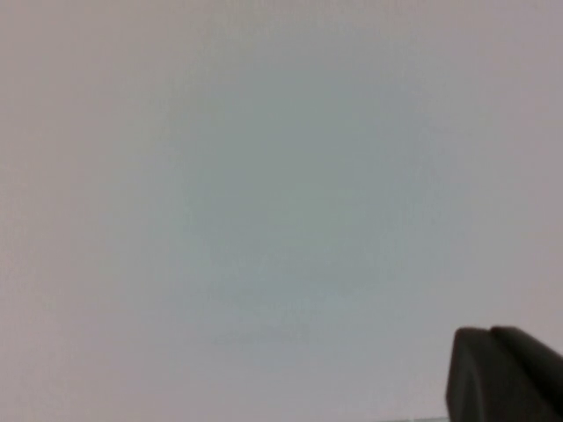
> Which one's nearer, pixel <494, 351> or pixel <23, 145>?
Should be pixel <494, 351>.
> How far back from the lens is pixel <277, 18>? Use centimetres.
It's roughly 42.9 cm from the lens.
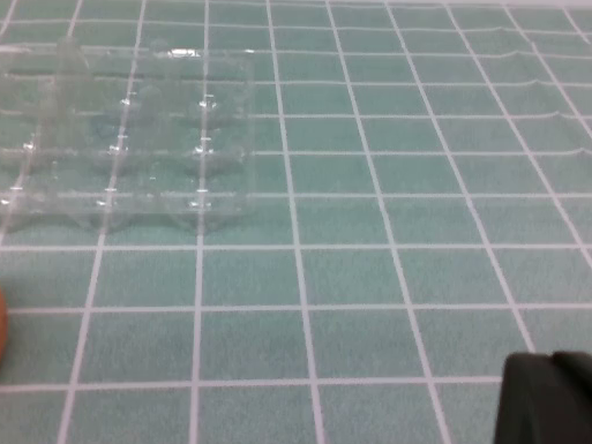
> Which one's nearer, pixel <57, 350> or pixel <75, 247>?
Should be pixel <57, 350>.
> How far back from the lens is pixel <500, 211>? Use centimetres.
It's roughly 40.4 cm from the lens.
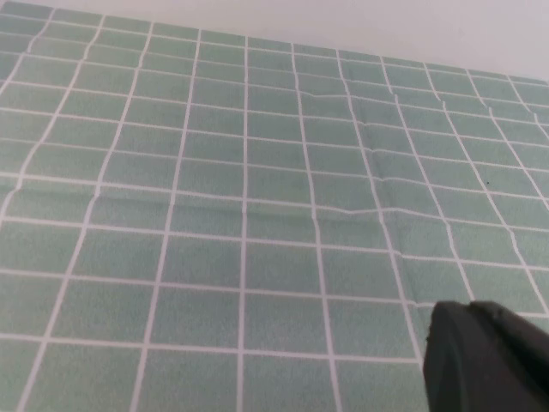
> Which one's nearer, pixel <114, 267> or pixel <147, 383>?
Should be pixel <147, 383>.
> How far back from the lens is pixel <502, 75>? Use centimetres.
It's roughly 62.3 cm from the lens.
